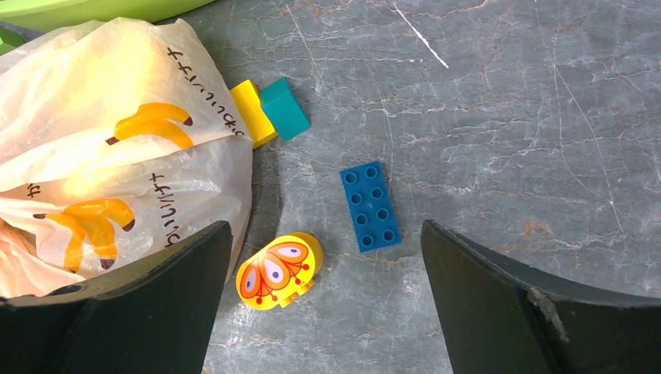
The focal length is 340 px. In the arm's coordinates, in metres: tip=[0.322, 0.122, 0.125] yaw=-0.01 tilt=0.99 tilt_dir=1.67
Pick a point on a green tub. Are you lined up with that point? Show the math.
Green tub: pixel (37, 17)
Going straight down, the gripper lands at: (351, 224)
Offset right in the picture ≈ -0.228 m
Offset up in the picture ≈ 0.156 m
Picture right, in the arm's axes = (cos(yaw), sin(yaw)) = (cos(-0.01), sin(-0.01)) = (1.000, -0.010)
Picture up, in the arm's axes = (-sin(yaw), cos(yaw)) = (0.010, 1.000)
Move = offset right * picture right + offset up * picture up = -0.228 * (1.000, -0.010) + 0.156 * (0.010, 1.000) = (-0.226, 0.158) m
New position = tip + move = (0.322, 0.122) + (-0.226, 0.158) = (0.096, 0.280) m
Distance to move = sqrt((-0.226)^2 + 0.158^2) = 0.276 m
Lined up (within 0.02 m)? 0.276 >= 0.02, so no
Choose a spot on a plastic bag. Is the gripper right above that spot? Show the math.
Plastic bag: pixel (127, 143)
Going straight down, the gripper lands at: (351, 224)
Offset right in the picture ≈ -0.134 m
Offset up in the picture ≈ 0.053 m
Picture right, in the arm's axes = (cos(yaw), sin(yaw)) = (cos(-0.01), sin(-0.01)) = (1.000, -0.010)
Picture up, in the arm's axes = (-sin(yaw), cos(yaw)) = (0.010, 1.000)
Move = offset right * picture right + offset up * picture up = -0.134 * (1.000, -0.010) + 0.053 * (0.010, 1.000) = (-0.133, 0.054) m
New position = tip + move = (0.322, 0.122) + (-0.133, 0.054) = (0.189, 0.176) m
Distance to move = sqrt((-0.133)^2 + 0.054^2) = 0.144 m
Lined up (within 0.02 m)? 0.144 >= 0.02, so no
